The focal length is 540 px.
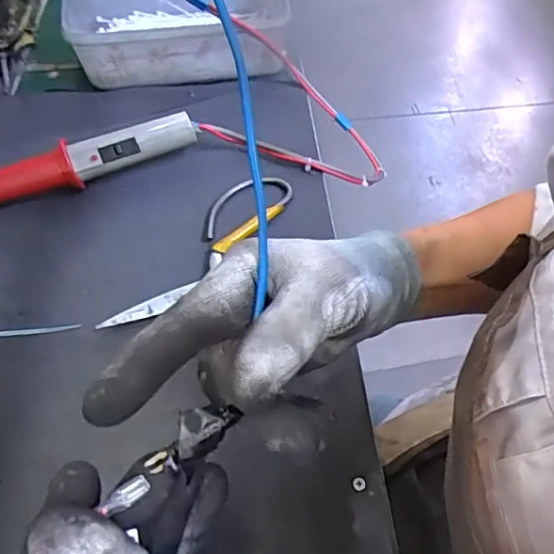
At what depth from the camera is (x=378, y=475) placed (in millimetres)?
340

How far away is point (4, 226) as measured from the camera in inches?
18.86

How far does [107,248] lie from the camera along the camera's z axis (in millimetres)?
455

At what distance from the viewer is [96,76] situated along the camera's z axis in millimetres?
572

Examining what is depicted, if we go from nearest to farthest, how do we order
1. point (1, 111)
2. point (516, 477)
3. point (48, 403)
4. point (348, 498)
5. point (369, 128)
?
1. point (516, 477)
2. point (348, 498)
3. point (48, 403)
4. point (1, 111)
5. point (369, 128)

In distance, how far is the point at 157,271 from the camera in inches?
17.14

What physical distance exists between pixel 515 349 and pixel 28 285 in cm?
36.6

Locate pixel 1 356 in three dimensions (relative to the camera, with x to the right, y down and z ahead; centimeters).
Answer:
(-18.8, 5.3, 40.6)

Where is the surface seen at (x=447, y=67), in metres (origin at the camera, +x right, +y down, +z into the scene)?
(0.588, -0.726, 1.776)

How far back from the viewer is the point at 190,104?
1.853 feet

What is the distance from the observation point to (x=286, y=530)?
1.069ft

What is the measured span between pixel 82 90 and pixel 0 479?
389 millimetres

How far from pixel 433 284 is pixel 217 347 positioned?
0.139 m

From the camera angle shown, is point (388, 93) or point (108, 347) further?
point (388, 93)

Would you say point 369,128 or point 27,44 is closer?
point 27,44

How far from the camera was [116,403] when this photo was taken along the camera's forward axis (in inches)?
8.28

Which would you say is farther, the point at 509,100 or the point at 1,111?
the point at 509,100

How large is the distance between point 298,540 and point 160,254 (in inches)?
9.28

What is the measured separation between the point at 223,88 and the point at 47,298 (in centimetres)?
28.2

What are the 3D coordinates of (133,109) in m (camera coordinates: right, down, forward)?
(-0.145, -0.172, 0.565)

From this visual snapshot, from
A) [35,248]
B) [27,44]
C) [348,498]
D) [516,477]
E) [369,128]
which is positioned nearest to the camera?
[516,477]

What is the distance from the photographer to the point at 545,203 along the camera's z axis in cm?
34.2

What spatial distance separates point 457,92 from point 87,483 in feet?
5.910
